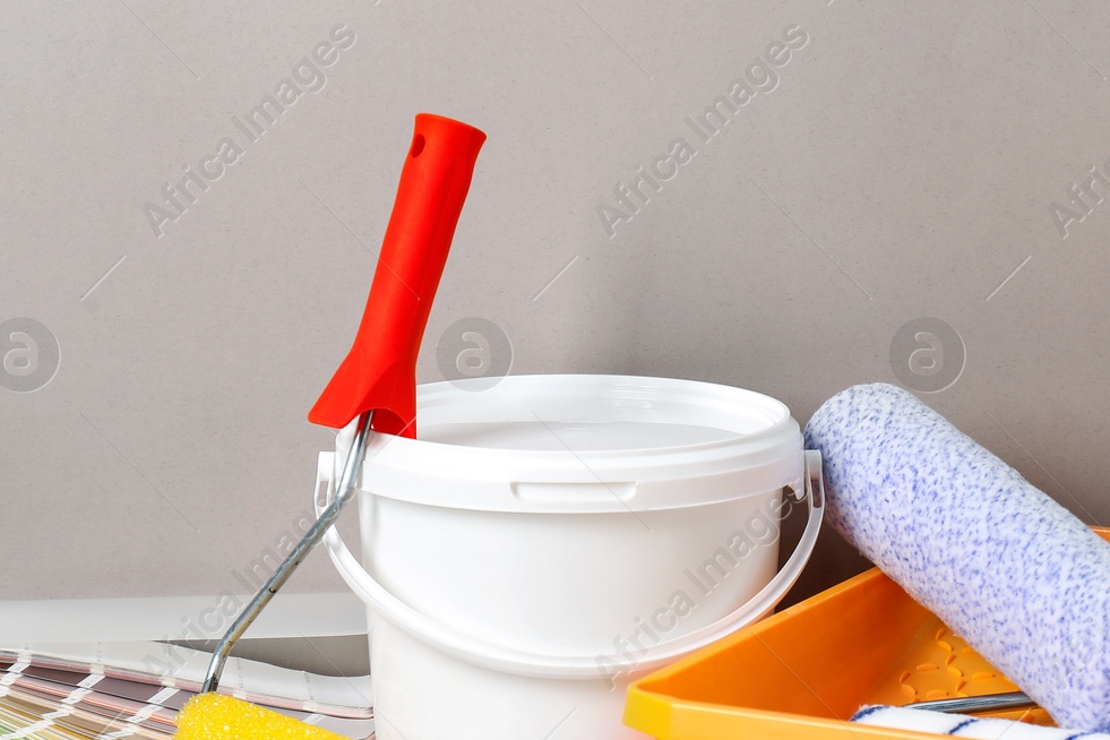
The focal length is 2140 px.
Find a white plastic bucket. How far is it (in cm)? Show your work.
Pixel: (561, 570)
Edges: (376, 730), (767, 397)
Size in the image = sqrt((767 - 376)**2 + (730 - 397)**2) = 514 px
Actual size ~ 20.6 cm
Depth = focal length * actual size / size in the image = 2140 * 20.6 / 514 = 85.8 cm
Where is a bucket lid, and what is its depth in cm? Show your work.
Pixel: (588, 444)
Edges: (338, 448), (801, 440)
Size in the image = sqrt((801 - 338)**2 + (448 - 440)**2) = 463 px
Actual size ~ 18.7 cm
Depth = focal length * actual size / size in the image = 2140 * 18.7 / 463 = 86.4 cm
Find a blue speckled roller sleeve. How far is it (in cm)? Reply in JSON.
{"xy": [996, 555], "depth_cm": 83.7}
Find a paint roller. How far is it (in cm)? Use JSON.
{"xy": [369, 406], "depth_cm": 84.1}
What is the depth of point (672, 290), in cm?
99.5
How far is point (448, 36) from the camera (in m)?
0.968
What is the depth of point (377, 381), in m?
0.843
